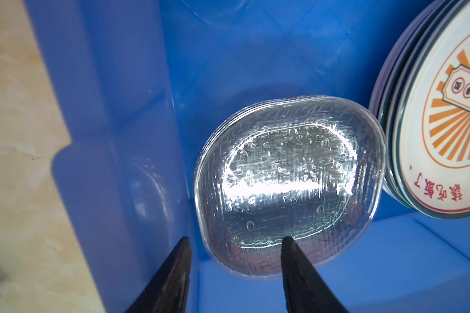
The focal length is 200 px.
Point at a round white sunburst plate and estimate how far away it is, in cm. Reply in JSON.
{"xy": [457, 132], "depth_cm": 16.9}
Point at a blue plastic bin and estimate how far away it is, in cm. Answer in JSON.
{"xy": [171, 41], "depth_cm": 13.7}
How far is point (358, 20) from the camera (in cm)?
15.8
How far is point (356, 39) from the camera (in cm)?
16.3
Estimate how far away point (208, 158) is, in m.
0.130
